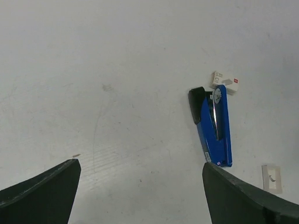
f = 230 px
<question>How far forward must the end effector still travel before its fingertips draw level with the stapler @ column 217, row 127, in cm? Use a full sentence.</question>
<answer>The fingertips would draw level with the stapler @ column 217, row 127 after a forward move of 19.6cm.</answer>
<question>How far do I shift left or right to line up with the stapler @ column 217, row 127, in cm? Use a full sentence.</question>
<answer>With respect to the gripper tips, the lateral displacement of the stapler @ column 217, row 127 is 12.5cm right.</answer>
